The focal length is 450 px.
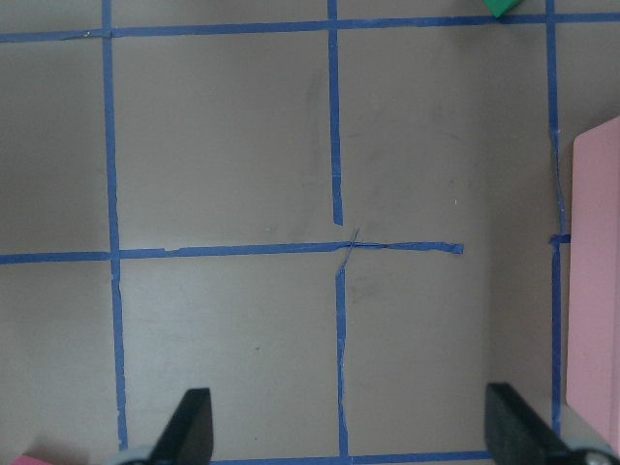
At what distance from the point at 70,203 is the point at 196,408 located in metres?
0.43

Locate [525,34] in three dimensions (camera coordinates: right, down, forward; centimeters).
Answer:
(23.2, -21.6, 48.5)

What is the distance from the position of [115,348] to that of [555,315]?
1.591ft

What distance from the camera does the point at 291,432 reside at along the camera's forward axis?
495 mm

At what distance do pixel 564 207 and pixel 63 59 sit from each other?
22.29 inches

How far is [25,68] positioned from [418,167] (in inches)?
17.23

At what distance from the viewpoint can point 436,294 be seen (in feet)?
1.62

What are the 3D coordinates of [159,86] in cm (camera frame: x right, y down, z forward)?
(-16.3, -15.9, 48.4)

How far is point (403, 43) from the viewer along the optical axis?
1.588 feet

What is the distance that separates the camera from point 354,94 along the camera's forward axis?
1.596 feet

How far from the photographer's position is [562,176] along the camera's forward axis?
0.49 metres

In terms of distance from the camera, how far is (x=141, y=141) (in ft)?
1.59

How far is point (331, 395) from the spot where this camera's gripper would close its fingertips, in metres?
0.35

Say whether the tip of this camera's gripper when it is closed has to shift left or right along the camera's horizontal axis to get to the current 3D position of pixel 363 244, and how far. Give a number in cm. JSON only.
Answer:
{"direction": "right", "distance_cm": 4.5}

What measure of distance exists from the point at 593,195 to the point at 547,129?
0.292 ft

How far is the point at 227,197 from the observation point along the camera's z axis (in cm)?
48.9

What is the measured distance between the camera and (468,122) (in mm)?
488

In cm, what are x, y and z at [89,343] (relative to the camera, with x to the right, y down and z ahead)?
(-24.3, 12.0, 49.2)

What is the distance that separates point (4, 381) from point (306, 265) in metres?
0.36

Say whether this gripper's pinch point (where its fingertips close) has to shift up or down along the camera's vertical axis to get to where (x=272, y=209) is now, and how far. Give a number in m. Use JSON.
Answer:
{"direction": "up", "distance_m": 0.084}

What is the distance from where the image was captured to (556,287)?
49.4 centimetres

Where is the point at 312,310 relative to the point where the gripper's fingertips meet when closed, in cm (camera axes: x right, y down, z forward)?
(-1.1, 2.6, 33.2)
